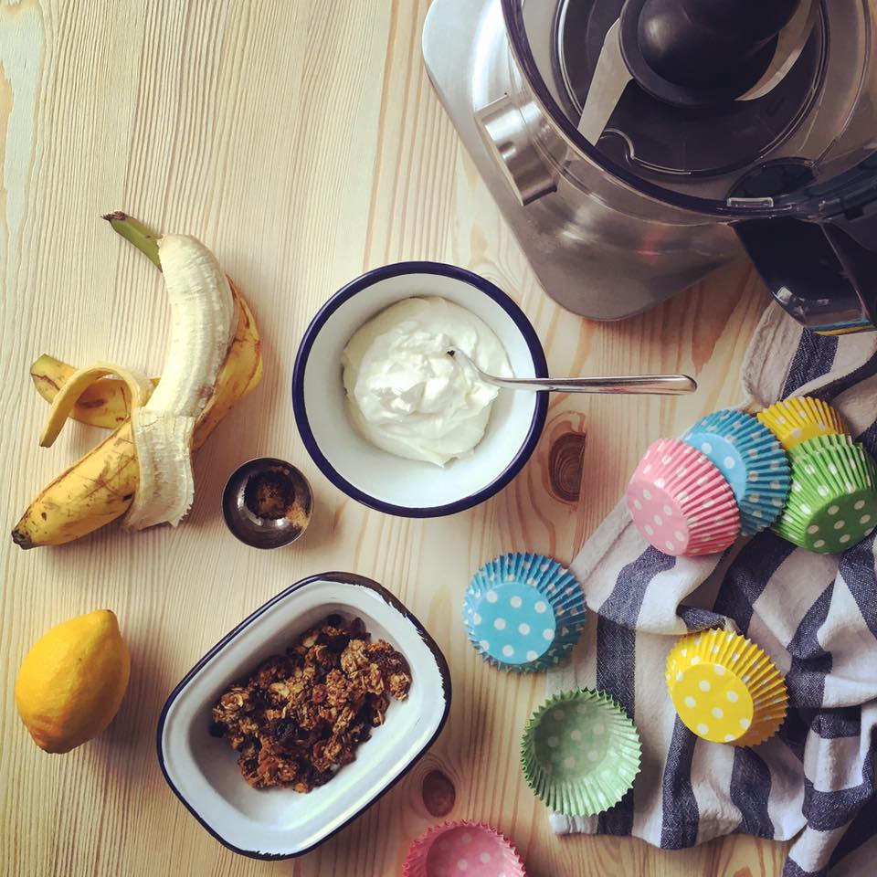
(1) Guess how far the metal spoon located at column 588, row 382 is from the lens. Tell me briefly.
Solution: Estimated at 24.6 in.
(2) Next, the distance between the lemon located at column 72, row 681 and the cupcake liner located at column 580, row 753. Tell me briefly.
Solution: Looks like 11.3 in.
(3) What distance separates the white enamel dish located at column 354, row 781 from the camera? Tell me briefly.
Solution: About 26.8 in from the camera.
(4) what is distance of the cupcake liner located at column 580, row 753 to the camera
Tell me briefly.
Solution: It's roughly 27.9 in from the lens.
(5) How far from the camera would you say the point at column 425, row 588 is? Tell me briefly.
Solution: Depth: 28.0 in.
(6) How far is the white enamel dish located at column 354, row 781 located from the yellow banana located at column 116, row 454? Tell me briefly.
Solution: It's about 8.7 in.
(7) i need the depth for the point at column 158, row 638
Tell me briefly.
Solution: Roughly 28.3 in.
